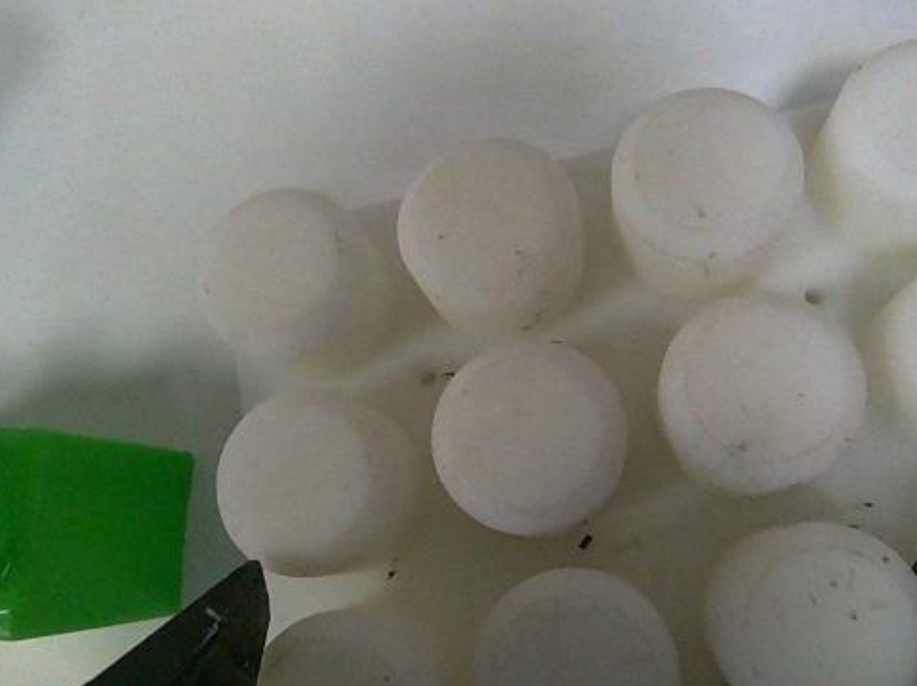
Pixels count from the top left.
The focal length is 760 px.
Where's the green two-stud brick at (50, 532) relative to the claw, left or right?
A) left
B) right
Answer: A
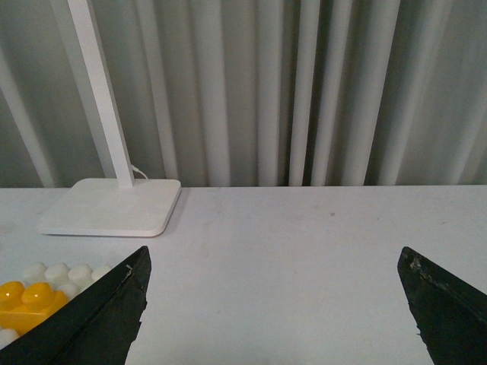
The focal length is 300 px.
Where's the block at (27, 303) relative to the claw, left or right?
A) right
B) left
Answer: B
